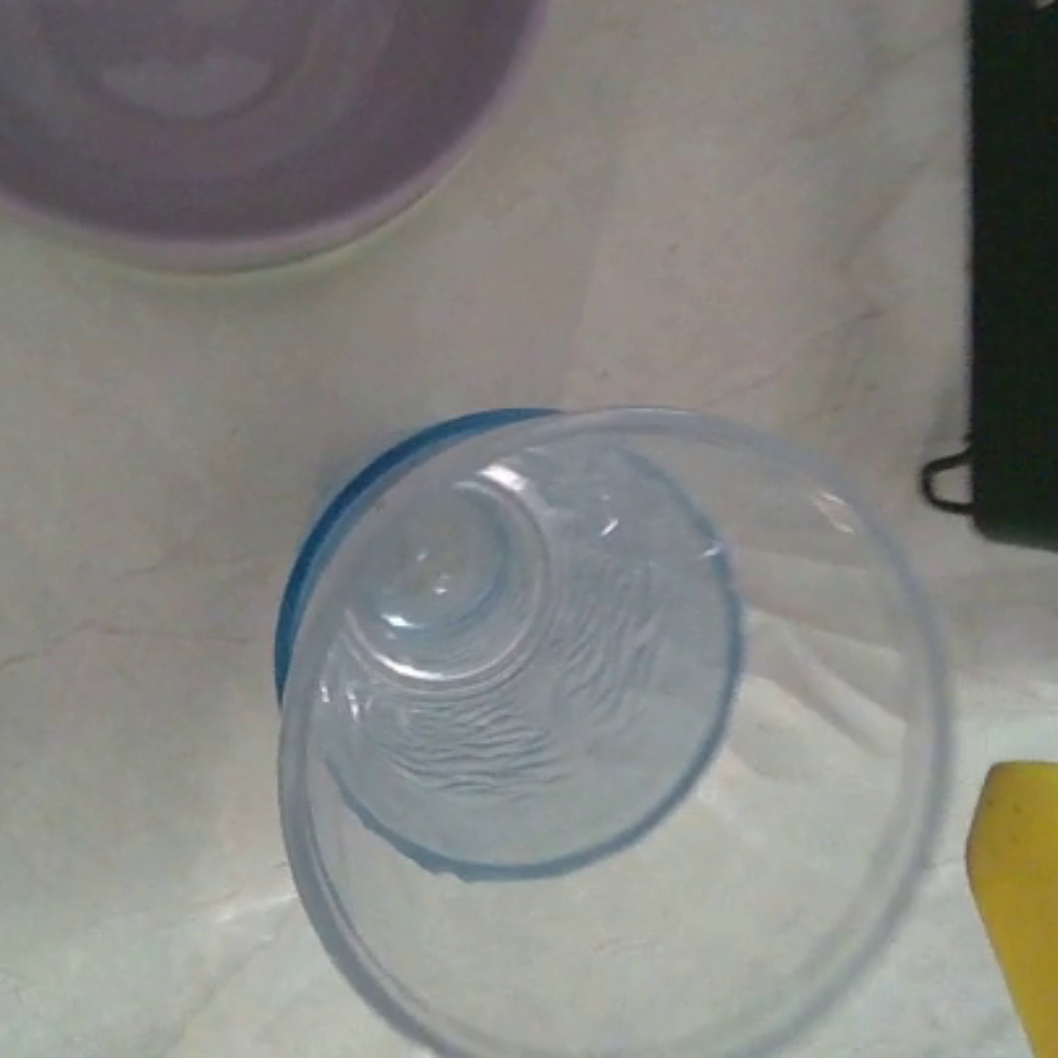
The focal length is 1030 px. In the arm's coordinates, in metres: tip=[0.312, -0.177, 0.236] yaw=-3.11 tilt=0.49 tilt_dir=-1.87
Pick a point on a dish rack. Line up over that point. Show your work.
Dish rack: at (1038, 195)
Spot straight below the gripper: (324, 558)
Offset right in the image ≈ 0.190 m
Offset up in the image ≈ 0.100 m
Image right, in the arm's axes = (cos(yaw), sin(yaw)) = (cos(-3.11), sin(-3.11)) = (-1.000, -0.032)
Image up, in the arm's axes = (-sin(yaw), cos(yaw)) = (0.032, -1.000)
Move = offset right · image right + offset up · image up = 0.190 · (-1.000, -0.032) + 0.100 · (0.032, -1.000) = (-0.187, -0.106) m
Goal = tip + move = (0.312, -0.177) + (-0.187, -0.106) = (0.125, -0.283) m
Length of the move = √((-0.187)² + (-0.106)²) = 0.215 m
Lined up to begin with (within 0.02 m)? 0.215 ≥ 0.02, so no
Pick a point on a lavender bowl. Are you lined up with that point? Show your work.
Lavender bowl: at (147, 24)
Spot straight below the gripper: (324, 558)
Offset right in the image ≈ -0.045 m
Offset up in the image ≈ 0.137 m
Image right, in the arm's axes = (cos(yaw), sin(yaw)) = (cos(-3.11), sin(-3.11)) = (-1.000, -0.032)
Image up, in the arm's axes = (-sin(yaw), cos(yaw)) = (0.032, -1.000)
Move = offset right · image right + offset up · image up = -0.045 · (-1.000, -0.032) + 0.137 · (0.032, -1.000) = (0.049, -0.136) m
Goal = tip + move = (0.312, -0.177) + (0.049, -0.136) = (0.361, -0.313) m
Length of the move = √(0.049² + (-0.136)²) = 0.145 m
Lined up (within 0.02 m)? 0.145 ≥ 0.02, so no
